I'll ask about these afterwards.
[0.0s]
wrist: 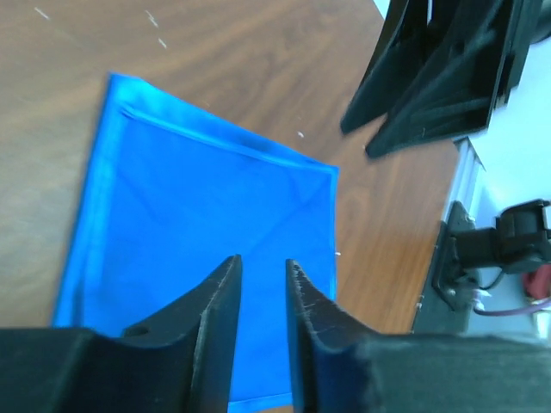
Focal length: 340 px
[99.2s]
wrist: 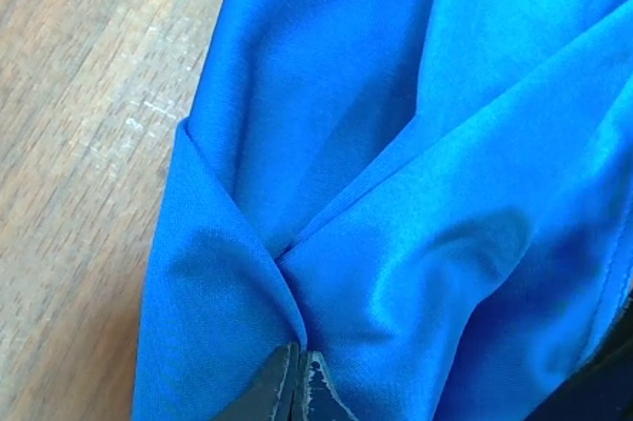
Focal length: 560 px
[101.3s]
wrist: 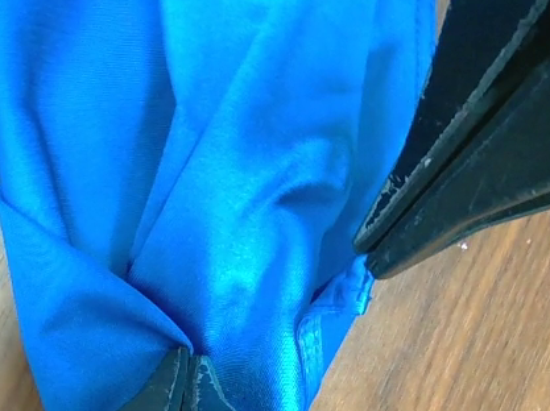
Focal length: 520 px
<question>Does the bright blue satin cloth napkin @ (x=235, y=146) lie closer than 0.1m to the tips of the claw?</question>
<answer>yep</answer>
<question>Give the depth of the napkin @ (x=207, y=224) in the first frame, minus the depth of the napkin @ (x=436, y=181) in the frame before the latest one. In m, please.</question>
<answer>0.124</answer>
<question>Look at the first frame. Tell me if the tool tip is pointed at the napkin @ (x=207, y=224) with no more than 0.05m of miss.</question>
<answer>nope</answer>
